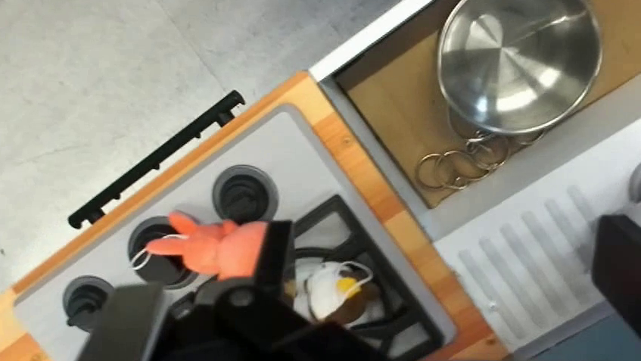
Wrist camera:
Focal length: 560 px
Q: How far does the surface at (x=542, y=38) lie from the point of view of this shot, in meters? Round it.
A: about 0.42 meters
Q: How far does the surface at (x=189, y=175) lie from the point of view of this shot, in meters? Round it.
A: about 0.42 meters
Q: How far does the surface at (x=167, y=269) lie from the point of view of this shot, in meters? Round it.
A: about 0.42 meters
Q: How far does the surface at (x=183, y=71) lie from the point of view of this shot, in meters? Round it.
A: about 1.01 meters
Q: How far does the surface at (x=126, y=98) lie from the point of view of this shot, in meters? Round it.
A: about 1.04 meters
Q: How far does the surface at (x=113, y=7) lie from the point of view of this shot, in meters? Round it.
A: about 1.01 meters
